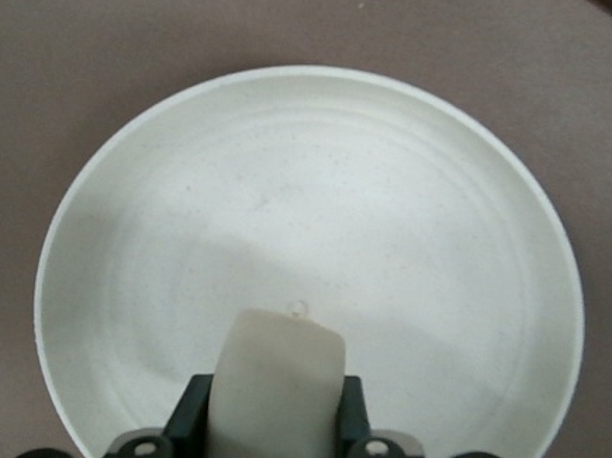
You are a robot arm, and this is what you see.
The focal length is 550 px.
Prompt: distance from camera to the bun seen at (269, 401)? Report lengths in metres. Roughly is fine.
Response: 0.14 m

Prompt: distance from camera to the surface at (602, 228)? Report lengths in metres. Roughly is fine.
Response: 0.20 m

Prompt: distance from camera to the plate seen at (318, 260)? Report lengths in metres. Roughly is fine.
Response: 0.20 m

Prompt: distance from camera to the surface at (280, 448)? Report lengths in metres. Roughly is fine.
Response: 0.13 m

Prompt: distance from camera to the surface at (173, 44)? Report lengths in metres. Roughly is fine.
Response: 0.19 m

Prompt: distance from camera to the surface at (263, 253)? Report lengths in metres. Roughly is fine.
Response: 0.20 m

